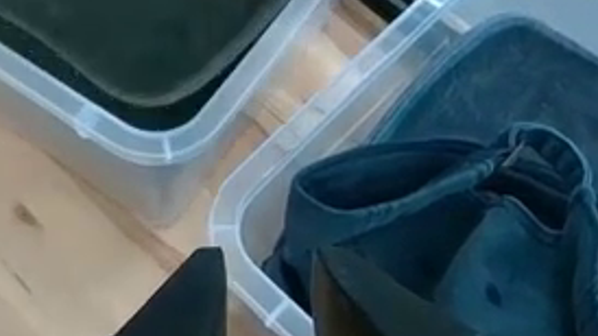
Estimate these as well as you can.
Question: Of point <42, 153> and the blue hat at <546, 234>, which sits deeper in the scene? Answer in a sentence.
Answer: Of the pair point <42, 153> and the blue hat at <546, 234>, the one farther out is point <42, 153>.

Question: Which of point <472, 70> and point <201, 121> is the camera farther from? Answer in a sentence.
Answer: Between point <472, 70> and point <201, 121>, the more distant from the lens is point <472, 70>.

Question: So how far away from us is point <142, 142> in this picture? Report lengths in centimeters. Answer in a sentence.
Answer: From where the picture was taken, point <142, 142> is about 29.5cm away.

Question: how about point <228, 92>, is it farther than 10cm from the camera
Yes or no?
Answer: yes

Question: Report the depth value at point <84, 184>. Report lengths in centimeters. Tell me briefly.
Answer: The z-distance from the camera to point <84, 184> is 43.5cm.

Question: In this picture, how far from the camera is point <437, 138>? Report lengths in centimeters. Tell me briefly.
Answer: From the viewpoint of this photo, point <437, 138> is 34.9cm away.

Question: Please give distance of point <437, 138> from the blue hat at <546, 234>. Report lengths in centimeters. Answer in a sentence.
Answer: A straight line from point <437, 138> to the blue hat at <546, 234> would be 6.5cm long.

